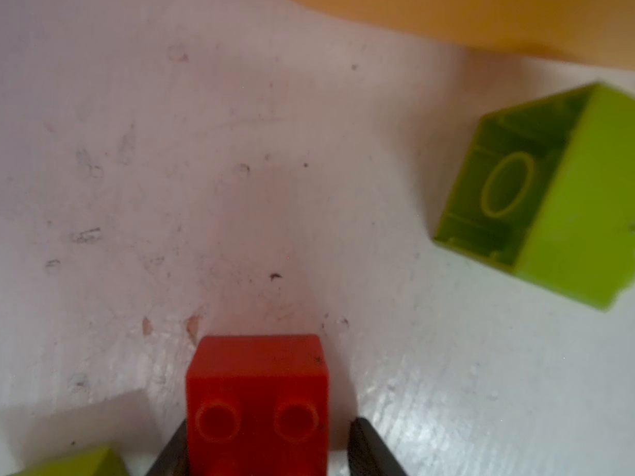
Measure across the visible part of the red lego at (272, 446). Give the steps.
Real span ≈ 3.0 cm
Edge pixels: (188, 446), (327, 446)
Span in the image = 327 - 188 = 139 px
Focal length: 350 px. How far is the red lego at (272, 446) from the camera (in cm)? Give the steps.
Depth = focal length * real span / span in the image = 350 * 3.0 / 139 = 7.6 cm
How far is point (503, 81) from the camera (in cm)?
8.3
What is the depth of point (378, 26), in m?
0.08
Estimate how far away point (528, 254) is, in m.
0.06
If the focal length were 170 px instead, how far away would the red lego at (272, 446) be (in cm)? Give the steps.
Depth = focal length * real span / span in the image = 170 * 3.0 / 139 = 3.7 cm
